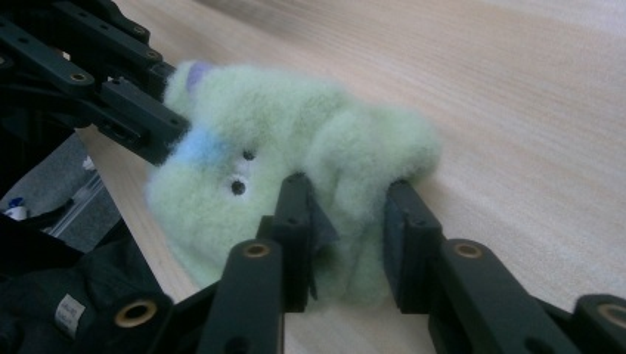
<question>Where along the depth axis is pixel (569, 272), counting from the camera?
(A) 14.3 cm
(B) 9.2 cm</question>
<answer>B</answer>
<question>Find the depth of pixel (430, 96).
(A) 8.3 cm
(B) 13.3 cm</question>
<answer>B</answer>
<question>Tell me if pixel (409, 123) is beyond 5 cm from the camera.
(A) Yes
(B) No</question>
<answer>A</answer>
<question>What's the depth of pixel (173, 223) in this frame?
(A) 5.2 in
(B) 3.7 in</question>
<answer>B</answer>
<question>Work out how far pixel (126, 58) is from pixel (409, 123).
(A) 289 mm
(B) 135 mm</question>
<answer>B</answer>
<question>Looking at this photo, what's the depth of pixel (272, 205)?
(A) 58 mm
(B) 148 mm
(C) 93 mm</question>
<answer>C</answer>
